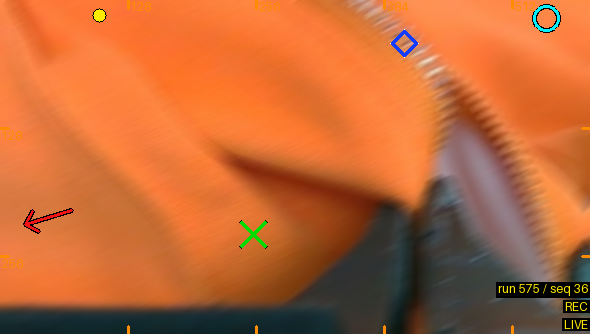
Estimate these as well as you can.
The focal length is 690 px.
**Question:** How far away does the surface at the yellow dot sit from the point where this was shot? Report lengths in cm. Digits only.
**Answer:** 14.9

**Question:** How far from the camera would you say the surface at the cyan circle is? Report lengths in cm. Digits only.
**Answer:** 40.9

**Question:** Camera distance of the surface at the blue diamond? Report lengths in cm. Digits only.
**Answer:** 13.0

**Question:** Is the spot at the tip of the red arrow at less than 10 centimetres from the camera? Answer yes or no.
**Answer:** No

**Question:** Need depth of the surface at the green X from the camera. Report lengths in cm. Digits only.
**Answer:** 12.8

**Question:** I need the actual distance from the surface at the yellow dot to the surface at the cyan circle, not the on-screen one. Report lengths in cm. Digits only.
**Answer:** 33.2

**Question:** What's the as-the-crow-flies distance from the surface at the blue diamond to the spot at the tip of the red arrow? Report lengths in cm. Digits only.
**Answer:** 7.6

